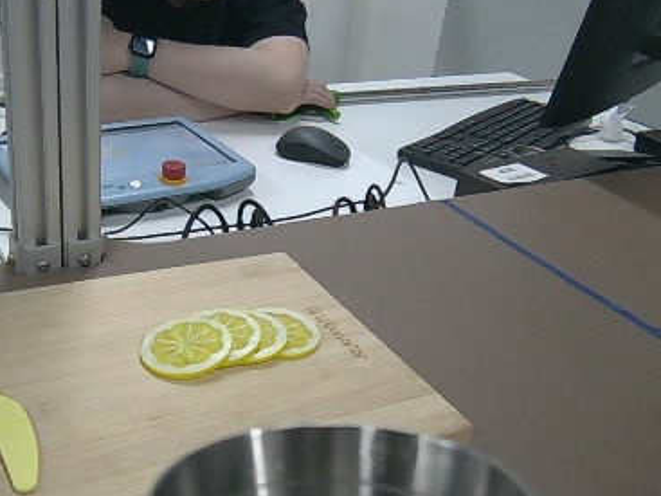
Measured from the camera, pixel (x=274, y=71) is 131.8 cm away.
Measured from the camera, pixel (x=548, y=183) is 95.3 cm away.
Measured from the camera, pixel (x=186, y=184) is 99.8 cm away.
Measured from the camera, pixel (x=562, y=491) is 48.8 cm away.
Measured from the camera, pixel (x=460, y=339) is 62.5 cm away.
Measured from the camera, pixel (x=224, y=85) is 129.3 cm away.
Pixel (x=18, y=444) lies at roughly 42.4 cm from the camera.
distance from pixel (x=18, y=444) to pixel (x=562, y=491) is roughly 30.7 cm
